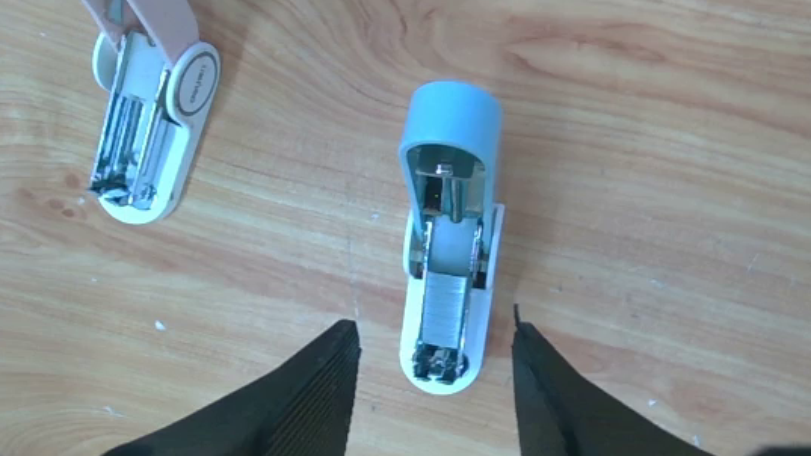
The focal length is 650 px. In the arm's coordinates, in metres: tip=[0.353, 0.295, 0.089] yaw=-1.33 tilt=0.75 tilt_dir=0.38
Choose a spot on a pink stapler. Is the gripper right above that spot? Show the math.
Pink stapler: pixel (156, 65)
Going straight down, the gripper lands at: (460, 294)
Error right in the picture ~ -0.091 m
Error up in the picture ~ 0.069 m
Picture right, in the arm's axes = (cos(yaw), sin(yaw)) = (cos(-1.33), sin(-1.33)) = (0.238, -0.971)
Picture up, in the arm's axes = (-sin(yaw), cos(yaw)) = (0.971, 0.238)
Move = error right * picture right + error up * picture up = -0.091 * (0.238, -0.971) + 0.069 * (0.971, 0.238) = (0.045, 0.105) m
Goal = tip + move = (0.353, 0.295) + (0.045, 0.105) = (0.398, 0.400) m
Distance to move = sqrt(0.045**2 + 0.105**2) = 0.114 m
Lined up (within 0.02 m)? 0.114 >= 0.02, so no
